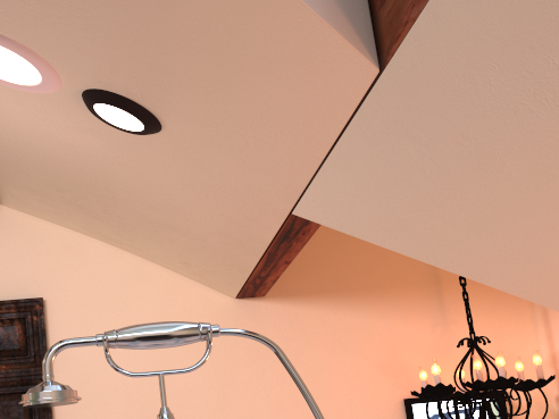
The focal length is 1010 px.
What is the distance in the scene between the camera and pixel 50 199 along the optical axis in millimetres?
4032

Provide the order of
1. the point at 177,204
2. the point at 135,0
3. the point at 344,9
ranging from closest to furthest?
1. the point at 344,9
2. the point at 135,0
3. the point at 177,204

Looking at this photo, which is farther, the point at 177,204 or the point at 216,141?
the point at 177,204

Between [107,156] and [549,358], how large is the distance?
232 cm

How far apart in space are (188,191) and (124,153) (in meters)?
0.25

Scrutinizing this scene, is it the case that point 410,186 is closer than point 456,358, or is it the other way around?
point 410,186

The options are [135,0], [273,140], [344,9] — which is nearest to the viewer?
[344,9]

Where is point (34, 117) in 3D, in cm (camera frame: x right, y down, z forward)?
(-76, -29, 311)

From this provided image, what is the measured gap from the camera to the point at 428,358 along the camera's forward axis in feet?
14.8

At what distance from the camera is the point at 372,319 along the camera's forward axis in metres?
4.52

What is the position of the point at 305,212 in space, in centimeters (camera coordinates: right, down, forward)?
(7, 1, 291)

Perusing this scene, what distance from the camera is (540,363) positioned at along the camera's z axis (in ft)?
13.2

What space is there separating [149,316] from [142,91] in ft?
6.41

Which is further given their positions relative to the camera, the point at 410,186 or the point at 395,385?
the point at 395,385

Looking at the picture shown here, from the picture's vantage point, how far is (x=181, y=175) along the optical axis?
3.11 meters

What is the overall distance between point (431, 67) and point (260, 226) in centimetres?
149

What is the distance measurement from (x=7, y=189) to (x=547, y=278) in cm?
263

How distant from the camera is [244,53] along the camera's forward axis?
7.10 feet

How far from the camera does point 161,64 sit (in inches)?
93.8

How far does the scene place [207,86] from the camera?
2400 millimetres

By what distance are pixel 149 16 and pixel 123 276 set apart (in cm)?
237

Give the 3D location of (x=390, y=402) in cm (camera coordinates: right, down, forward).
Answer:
(48, 85, 442)

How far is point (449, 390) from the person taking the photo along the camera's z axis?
3950mm
